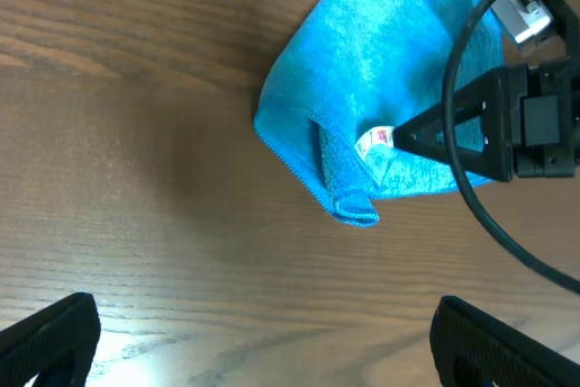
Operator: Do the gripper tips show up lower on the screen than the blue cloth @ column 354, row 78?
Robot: yes
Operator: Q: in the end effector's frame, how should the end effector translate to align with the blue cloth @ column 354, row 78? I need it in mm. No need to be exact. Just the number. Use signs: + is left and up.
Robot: (-72, 22)
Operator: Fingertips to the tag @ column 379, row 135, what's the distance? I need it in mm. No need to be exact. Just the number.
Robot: 207
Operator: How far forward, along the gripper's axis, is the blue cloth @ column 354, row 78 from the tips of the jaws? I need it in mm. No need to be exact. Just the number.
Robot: 220
